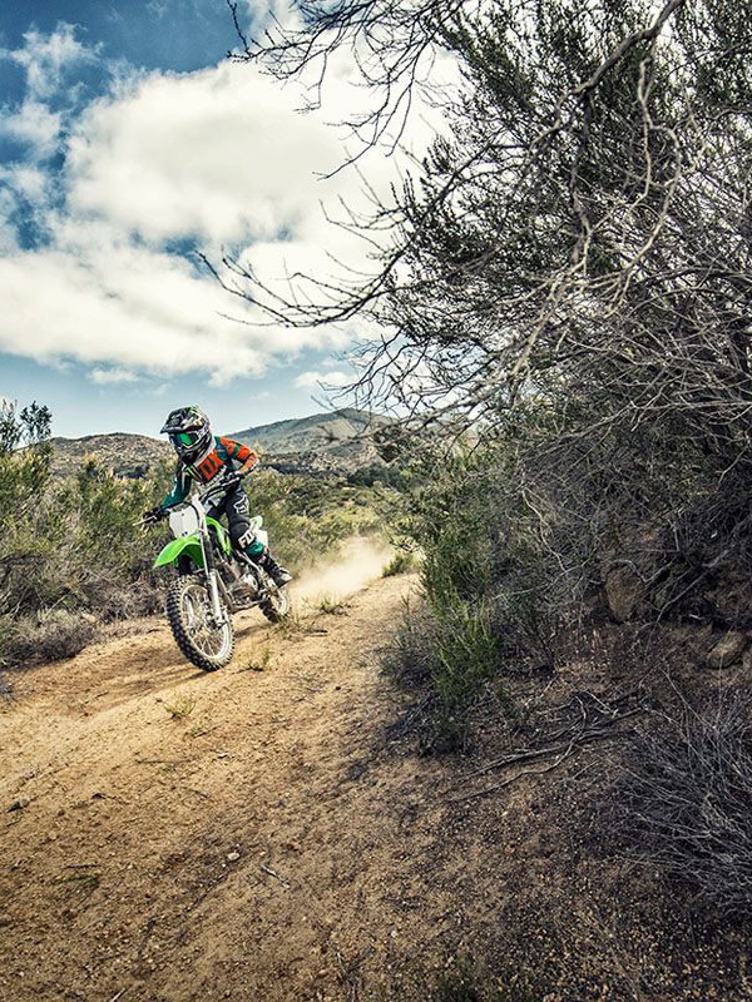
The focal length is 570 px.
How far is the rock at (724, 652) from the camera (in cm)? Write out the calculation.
Edges: (745, 633), (711, 668)
Actual size ≈ 24.0 cm
Size in pixels = √((745 − 711)² + (668 − 633)²) = 49 px
Depth = focal length × actual size / size in pixels = 570 × 24.0 / 49 = 279.2 cm
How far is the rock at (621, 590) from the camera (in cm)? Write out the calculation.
Edges: (624, 565), (624, 622)
Actual size ≈ 37.3 cm
Size in pixels = 622 − 565 = 57 px
Depth = focal length × actual size / size in pixels = 570 × 37.3 / 57 = 373.0 cm
